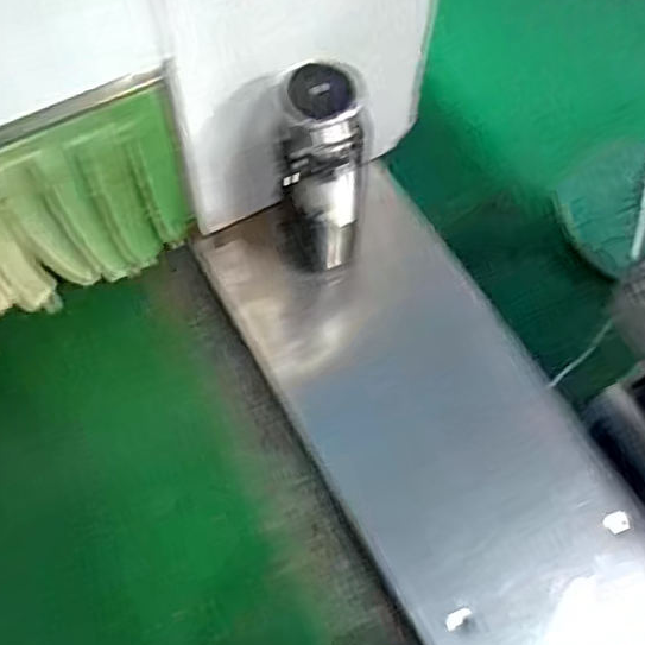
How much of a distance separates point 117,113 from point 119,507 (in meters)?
0.382

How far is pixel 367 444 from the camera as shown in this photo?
762 millimetres

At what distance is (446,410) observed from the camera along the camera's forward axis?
2.543ft

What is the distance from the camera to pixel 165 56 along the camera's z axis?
23.95 inches

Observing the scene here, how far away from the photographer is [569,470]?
0.731 meters

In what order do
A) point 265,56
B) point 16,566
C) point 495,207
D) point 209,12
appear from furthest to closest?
point 495,207
point 16,566
point 265,56
point 209,12

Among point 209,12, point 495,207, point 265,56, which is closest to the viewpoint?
point 209,12

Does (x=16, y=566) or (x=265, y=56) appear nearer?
(x=265, y=56)

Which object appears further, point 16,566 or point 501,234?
point 501,234

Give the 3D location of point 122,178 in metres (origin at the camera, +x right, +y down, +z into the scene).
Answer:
(-0.189, -0.136, 0.709)

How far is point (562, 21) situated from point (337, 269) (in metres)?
1.451

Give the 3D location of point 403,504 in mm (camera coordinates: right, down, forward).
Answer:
(78, 175, 738)

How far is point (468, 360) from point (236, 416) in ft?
0.801

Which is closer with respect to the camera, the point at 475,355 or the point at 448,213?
the point at 475,355

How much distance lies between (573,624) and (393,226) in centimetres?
42.5

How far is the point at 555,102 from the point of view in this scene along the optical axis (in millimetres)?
1927

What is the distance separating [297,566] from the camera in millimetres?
713

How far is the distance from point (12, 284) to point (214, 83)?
28.1 centimetres

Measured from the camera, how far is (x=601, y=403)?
85.4 centimetres

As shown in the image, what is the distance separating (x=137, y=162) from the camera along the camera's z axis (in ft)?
2.296

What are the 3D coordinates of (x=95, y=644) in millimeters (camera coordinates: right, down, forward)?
(-213, 302, 712)

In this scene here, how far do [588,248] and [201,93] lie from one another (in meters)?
1.211

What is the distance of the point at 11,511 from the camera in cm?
76.6
